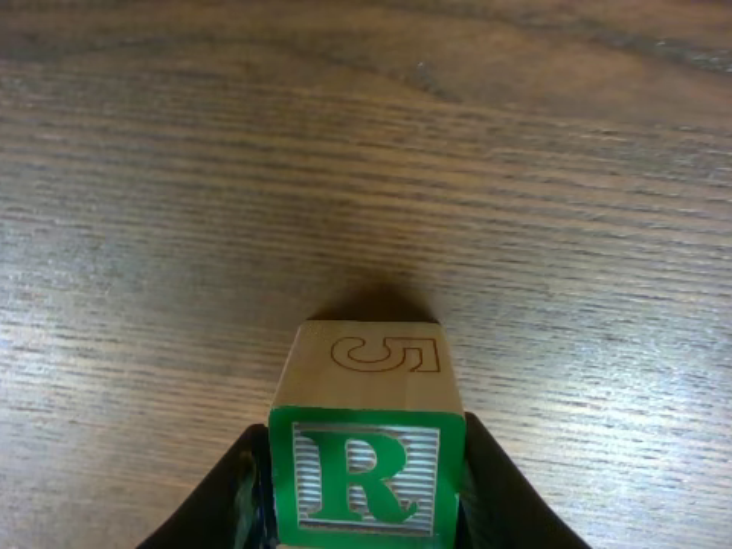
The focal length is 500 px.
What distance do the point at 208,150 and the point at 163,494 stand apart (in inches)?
3.60

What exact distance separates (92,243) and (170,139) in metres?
0.029

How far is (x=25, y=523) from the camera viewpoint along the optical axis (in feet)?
0.442

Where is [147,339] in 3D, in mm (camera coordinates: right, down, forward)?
(-49, 14, 108)

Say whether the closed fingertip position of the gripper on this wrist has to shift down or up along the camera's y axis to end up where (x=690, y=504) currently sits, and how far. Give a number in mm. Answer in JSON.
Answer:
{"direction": "down", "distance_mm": 21}

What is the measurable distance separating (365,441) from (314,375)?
0.046 feet

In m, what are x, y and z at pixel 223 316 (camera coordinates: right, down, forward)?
(-0.030, 0.009, 0.105)

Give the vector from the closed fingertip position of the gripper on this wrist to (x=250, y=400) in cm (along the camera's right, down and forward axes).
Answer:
(-2.2, -0.5, 1.8)

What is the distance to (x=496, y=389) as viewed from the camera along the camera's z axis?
0.108 m

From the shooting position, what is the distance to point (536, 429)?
0.368 feet

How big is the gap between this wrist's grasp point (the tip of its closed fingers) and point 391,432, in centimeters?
2.6

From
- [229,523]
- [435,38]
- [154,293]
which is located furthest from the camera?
[154,293]

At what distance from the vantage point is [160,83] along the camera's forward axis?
3.39 inches

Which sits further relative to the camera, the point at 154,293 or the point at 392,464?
the point at 154,293

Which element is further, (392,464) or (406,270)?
(406,270)

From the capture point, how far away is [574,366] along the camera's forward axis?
4.13 inches

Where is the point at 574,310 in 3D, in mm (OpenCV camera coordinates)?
(41, 7, 100)

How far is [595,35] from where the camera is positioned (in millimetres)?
80

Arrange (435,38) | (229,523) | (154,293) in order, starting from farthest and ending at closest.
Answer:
(154,293) → (435,38) → (229,523)

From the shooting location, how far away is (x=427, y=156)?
89mm

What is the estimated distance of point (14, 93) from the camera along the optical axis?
88 mm

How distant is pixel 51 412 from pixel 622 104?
0.458ft

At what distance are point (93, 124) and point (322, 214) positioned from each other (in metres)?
0.045

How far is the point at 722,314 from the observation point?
9.9cm

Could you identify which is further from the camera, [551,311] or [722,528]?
[722,528]

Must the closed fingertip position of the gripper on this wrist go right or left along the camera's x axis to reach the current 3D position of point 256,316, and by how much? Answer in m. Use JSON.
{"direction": "left", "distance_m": 0.019}

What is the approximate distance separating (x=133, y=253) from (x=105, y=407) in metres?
0.043
